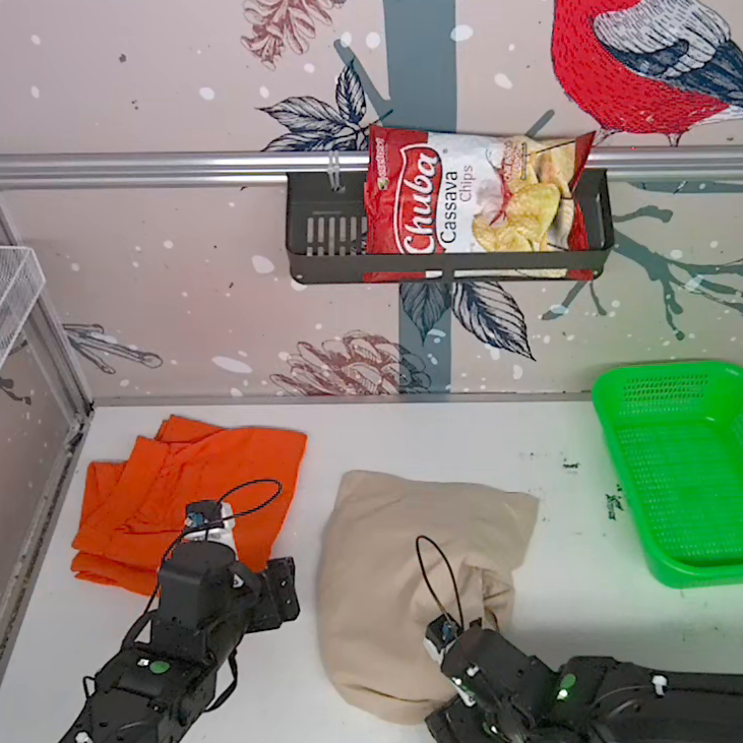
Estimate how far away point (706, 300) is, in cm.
114.5
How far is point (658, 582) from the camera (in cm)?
100.0
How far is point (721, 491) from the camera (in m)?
1.104
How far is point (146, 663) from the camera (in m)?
0.613
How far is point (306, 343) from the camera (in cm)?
119.9
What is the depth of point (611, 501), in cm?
110.2
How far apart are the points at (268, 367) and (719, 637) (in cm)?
79.3
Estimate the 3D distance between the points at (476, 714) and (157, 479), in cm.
59.7
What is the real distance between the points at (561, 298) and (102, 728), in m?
0.892
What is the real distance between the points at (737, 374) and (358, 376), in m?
0.602
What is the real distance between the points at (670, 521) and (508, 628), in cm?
30.4
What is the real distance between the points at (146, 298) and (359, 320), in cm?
32.7
